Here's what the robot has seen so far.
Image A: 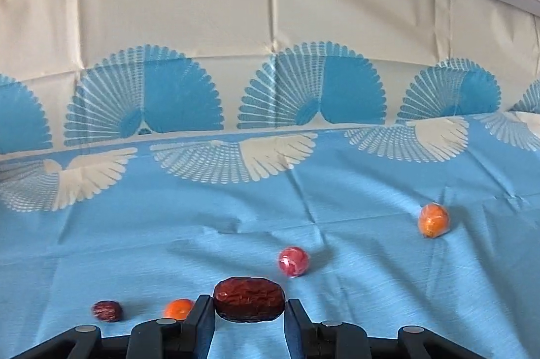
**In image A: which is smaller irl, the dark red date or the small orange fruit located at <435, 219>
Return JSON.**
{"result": "dark red date"}

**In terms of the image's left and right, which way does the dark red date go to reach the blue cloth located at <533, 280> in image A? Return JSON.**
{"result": "right"}

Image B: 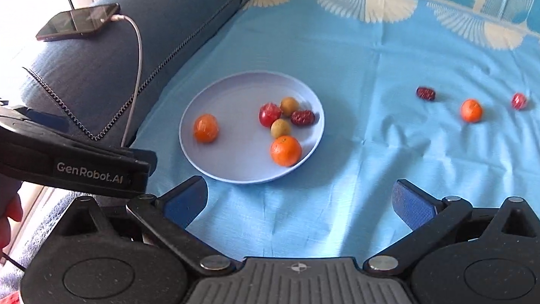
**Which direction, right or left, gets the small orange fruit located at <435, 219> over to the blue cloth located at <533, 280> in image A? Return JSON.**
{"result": "right"}

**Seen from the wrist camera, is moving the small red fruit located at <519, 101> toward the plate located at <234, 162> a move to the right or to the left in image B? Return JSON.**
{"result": "left"}

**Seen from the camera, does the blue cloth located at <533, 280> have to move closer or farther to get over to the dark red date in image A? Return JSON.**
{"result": "closer"}

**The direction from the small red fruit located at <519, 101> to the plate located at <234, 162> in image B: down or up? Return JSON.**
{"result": "down"}

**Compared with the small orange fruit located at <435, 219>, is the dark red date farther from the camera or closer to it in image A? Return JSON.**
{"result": "closer"}

